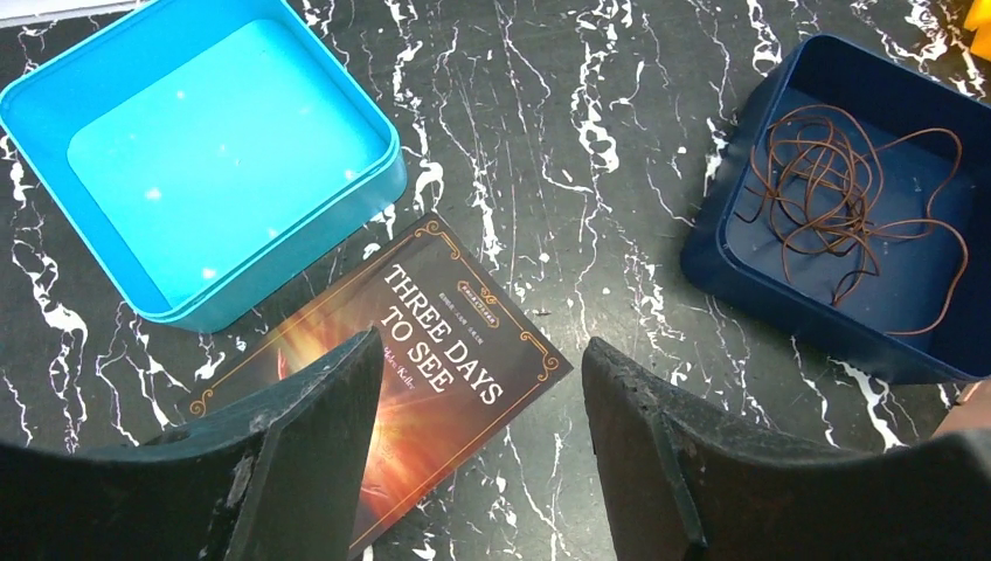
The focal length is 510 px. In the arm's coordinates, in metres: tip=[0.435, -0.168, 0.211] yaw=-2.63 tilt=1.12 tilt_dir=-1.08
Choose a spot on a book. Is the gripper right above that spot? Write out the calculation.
Book: at (472, 362)
Where the gripper would land: (465, 379)
Offset right in the picture: about 0.005 m
Offset up in the picture: about 0.010 m
Picture right, in the arm's axes = (cos(yaw), sin(yaw)) = (cos(-2.63), sin(-2.63)) = (-0.872, -0.490)
Picture up, in the arm's axes = (-sin(yaw), cos(yaw)) = (0.490, -0.872)
Move = offset right * picture right + offset up * picture up = 0.005 * (-0.872, -0.490) + 0.010 * (0.490, -0.872) = (0.001, -0.011) m
Goal = tip + move = (0.435, -0.168) + (0.001, -0.011) = (0.436, -0.179) m
Length of the move = sqrt(0.001^2 + (-0.011)^2) = 0.011 m
Lined up (within 0.02 m)? 0.011 < 0.02, so yes
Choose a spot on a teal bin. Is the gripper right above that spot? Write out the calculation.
Teal bin: at (205, 139)
Where the gripper would land: (465, 379)
Offset right in the picture: about -0.190 m
Offset up in the picture: about 0.168 m
Picture right, in the arm's axes = (cos(yaw), sin(yaw)) = (cos(-2.63), sin(-2.63)) = (-0.872, -0.490)
Picture up, in the arm's axes = (-sin(yaw), cos(yaw)) = (0.490, -0.872)
Move = offset right * picture right + offset up * picture up = -0.190 * (-0.872, -0.490) + 0.168 * (0.490, -0.872) = (0.248, -0.053) m
Goal = tip + move = (0.435, -0.168) + (0.248, -0.053) = (0.683, -0.221) m
Length of the move = sqrt(0.248^2 + (-0.053)^2) = 0.254 m
Lined up (within 0.02 m)? 0.254 >= 0.02, so no
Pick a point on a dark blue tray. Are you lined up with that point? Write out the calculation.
Dark blue tray: at (831, 73)
Where the gripper would land: (465, 379)
Offset right in the picture: about 0.261 m
Offset up in the picture: about 0.218 m
Picture right, in the arm's axes = (cos(yaw), sin(yaw)) = (cos(-2.63), sin(-2.63)) = (-0.872, -0.490)
Picture up, in the arm's axes = (-sin(yaw), cos(yaw)) = (0.490, -0.872)
Move = offset right * picture right + offset up * picture up = 0.261 * (-0.872, -0.490) + 0.218 * (0.490, -0.872) = (-0.121, -0.318) m
Goal = tip + move = (0.435, -0.168) + (-0.121, -0.318) = (0.314, -0.486) m
Length of the move = sqrt((-0.121)^2 + (-0.318)^2) = 0.340 m
Lined up (within 0.02 m)? 0.340 >= 0.02, so no
